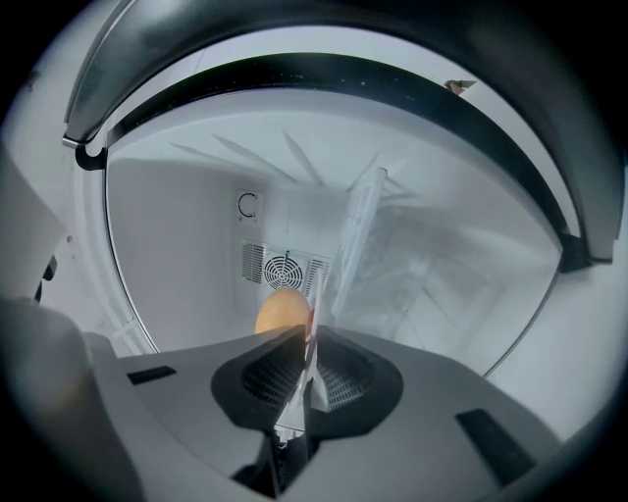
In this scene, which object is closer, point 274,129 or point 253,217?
point 274,129

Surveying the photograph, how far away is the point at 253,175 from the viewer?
18.6 cm

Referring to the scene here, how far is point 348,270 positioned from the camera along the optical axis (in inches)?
3.90

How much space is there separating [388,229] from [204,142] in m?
0.263

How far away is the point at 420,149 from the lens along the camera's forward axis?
4.1 cm

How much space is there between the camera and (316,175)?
0.429 ft

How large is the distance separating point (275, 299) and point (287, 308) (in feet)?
0.053

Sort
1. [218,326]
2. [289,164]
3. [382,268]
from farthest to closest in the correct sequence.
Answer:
1. [218,326]
2. [382,268]
3. [289,164]

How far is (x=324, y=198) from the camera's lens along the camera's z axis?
0.235 metres

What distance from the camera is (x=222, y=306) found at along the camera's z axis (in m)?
0.314

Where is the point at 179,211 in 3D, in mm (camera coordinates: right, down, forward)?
(-180, -57, 157)

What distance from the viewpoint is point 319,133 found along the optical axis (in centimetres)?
5.1

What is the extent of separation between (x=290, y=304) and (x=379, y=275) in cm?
19.3

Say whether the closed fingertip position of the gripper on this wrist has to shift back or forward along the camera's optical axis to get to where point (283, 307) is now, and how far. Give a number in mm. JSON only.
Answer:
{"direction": "forward", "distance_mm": 37}

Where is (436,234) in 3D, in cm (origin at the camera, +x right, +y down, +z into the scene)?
(20.6, -3.1, 20.2)

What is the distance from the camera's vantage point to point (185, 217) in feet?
0.564

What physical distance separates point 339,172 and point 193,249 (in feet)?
0.788

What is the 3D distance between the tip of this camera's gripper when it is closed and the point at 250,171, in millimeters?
172

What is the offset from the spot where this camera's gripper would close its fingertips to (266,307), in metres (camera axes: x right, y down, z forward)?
(-0.040, 0.003, 0.038)

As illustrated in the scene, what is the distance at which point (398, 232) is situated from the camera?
0.236 m

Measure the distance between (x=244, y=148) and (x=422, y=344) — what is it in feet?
1.017

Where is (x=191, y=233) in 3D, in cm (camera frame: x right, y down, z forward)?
(-18.4, -3.0, 19.1)

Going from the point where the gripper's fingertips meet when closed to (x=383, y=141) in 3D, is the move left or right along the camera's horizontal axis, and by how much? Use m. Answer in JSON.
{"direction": "right", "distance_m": 0.034}

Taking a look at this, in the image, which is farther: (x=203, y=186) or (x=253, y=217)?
(x=253, y=217)

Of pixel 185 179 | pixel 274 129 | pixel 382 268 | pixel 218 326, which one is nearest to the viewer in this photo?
pixel 274 129

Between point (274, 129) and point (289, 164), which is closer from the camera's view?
point (274, 129)

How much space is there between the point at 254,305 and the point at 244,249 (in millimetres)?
144
